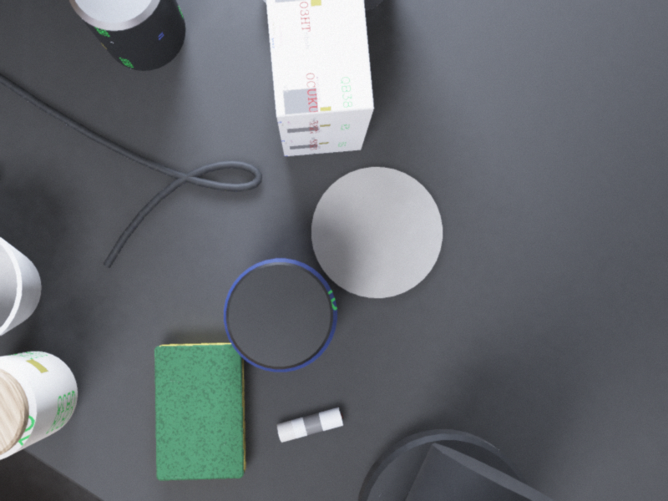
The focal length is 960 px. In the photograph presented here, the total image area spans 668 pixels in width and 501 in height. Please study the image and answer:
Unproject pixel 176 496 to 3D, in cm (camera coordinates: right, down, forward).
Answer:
(-12.3, 19.2, 74.7)

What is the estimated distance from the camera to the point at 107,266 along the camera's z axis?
0.75 metres

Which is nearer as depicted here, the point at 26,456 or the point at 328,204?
the point at 328,204

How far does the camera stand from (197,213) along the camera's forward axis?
2.489 feet

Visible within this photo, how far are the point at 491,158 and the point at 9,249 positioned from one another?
373mm

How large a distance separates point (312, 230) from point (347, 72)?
185 millimetres

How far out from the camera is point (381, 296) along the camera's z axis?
0.75 meters

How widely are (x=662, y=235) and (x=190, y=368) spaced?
1.273 feet

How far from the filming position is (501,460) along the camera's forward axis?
0.72m

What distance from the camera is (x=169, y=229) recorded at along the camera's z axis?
75.7cm

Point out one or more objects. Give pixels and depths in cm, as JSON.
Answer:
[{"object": "sponge", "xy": [199, 412], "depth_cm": 72.5}, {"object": "battery", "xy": [310, 424], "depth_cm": 73.8}, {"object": "jar", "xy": [280, 315], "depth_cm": 65.6}, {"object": "box", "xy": [320, 74], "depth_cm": 60.0}]

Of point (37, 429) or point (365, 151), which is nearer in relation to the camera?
point (37, 429)

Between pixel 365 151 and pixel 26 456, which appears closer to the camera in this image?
pixel 365 151

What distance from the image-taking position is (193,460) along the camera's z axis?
2.371 ft

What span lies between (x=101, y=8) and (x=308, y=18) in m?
0.15

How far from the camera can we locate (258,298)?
0.66 meters

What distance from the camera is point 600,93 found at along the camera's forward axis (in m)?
0.77

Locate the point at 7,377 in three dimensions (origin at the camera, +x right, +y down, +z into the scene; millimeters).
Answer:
(-211, 82, 616)
